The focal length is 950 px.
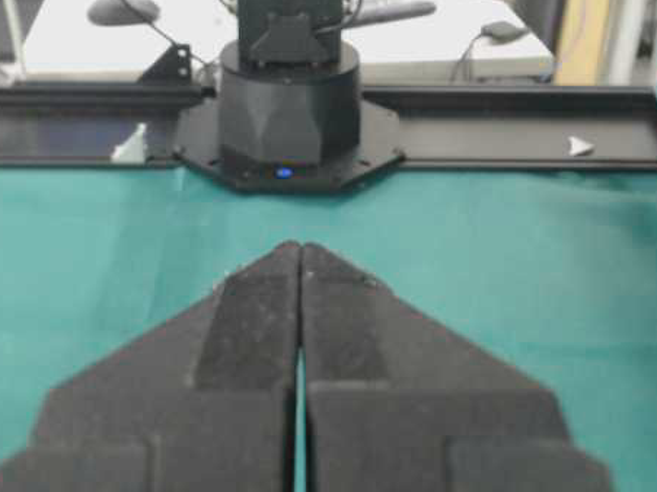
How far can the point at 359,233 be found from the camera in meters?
0.738

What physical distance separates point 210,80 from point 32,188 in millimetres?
259

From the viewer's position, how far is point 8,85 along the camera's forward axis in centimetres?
95.1

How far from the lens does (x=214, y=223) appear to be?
29.28 inches

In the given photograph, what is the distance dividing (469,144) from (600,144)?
12.5 centimetres

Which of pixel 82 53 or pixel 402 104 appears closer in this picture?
pixel 402 104

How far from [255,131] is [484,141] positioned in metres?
0.233

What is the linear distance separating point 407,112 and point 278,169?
20.9 cm

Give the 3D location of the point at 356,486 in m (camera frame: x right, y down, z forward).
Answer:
(0.003, 0.022, 0.087)

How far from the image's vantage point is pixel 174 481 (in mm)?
80

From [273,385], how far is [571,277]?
0.620m

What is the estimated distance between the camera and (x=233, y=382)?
0.098 m

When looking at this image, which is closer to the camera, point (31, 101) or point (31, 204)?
point (31, 204)

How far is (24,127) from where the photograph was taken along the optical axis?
895 millimetres

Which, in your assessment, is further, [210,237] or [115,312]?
[210,237]

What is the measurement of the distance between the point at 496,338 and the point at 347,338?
530 millimetres

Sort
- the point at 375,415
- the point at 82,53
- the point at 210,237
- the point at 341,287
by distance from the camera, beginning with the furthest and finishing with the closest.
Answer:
the point at 82,53 → the point at 210,237 → the point at 341,287 → the point at 375,415

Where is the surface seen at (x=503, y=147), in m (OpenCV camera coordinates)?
(0.163, -0.092, 0.888)

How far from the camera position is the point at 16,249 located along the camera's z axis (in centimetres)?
70.0

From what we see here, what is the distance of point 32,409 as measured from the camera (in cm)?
55.0

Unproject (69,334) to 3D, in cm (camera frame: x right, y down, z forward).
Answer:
(-16.9, 5.8, 61.4)

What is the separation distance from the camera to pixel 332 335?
0.371 feet

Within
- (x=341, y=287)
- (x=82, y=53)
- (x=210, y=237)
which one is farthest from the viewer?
(x=82, y=53)
